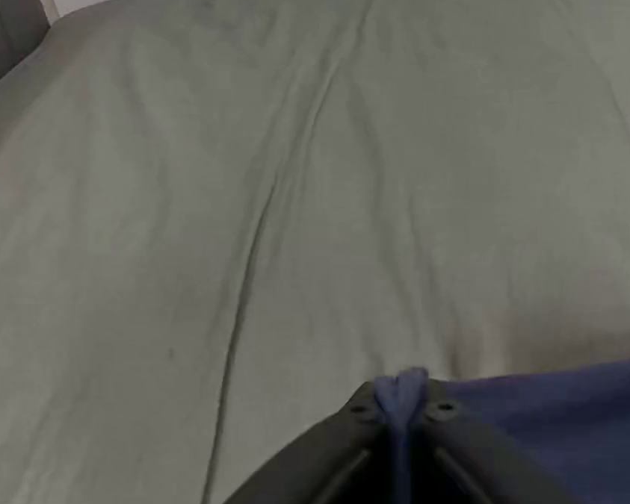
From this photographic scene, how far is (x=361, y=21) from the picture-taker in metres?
0.456

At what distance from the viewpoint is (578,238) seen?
23.0 cm

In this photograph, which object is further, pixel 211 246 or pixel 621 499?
pixel 211 246

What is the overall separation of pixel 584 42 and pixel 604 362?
1.306 feet

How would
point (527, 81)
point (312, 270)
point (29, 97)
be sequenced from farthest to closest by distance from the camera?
point (29, 97) > point (527, 81) > point (312, 270)

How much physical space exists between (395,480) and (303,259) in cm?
17.2

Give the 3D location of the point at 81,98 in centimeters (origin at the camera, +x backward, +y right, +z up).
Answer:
(-44.6, -28.6, 17.1)

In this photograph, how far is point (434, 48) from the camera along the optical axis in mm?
395

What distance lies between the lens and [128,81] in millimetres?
449

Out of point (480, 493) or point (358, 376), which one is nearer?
point (480, 493)

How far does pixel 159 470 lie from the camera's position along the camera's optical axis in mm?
192

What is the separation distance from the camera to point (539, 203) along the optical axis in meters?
0.251

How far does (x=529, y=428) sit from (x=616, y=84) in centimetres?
35.5

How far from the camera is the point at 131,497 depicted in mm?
185

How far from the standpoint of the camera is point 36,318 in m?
0.260

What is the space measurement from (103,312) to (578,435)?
0.278m

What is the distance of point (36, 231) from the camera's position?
31.3 centimetres

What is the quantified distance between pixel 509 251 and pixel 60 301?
0.970 feet

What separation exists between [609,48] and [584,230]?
313mm

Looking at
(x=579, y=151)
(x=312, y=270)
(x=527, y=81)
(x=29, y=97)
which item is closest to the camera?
(x=312, y=270)

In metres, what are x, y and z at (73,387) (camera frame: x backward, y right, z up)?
(-0.226, -0.147, -0.082)

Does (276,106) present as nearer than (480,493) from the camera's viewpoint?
No

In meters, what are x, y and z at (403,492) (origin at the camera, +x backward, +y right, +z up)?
(-0.092, 0.019, -0.059)
